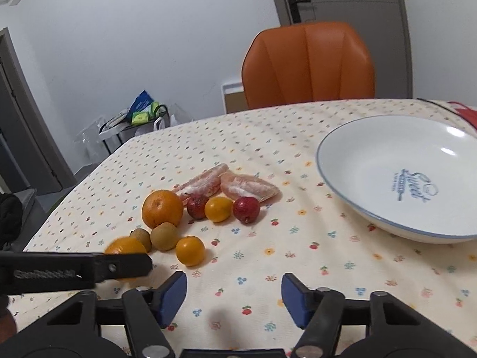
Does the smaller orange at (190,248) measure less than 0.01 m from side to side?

No.

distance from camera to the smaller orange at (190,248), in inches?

Roughly 8.3 in from the viewpoint.

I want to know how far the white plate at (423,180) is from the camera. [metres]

The white plate at (423,180) sits about 0.214 m away.

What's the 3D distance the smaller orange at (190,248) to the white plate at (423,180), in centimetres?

The distance is about 23.8 cm.

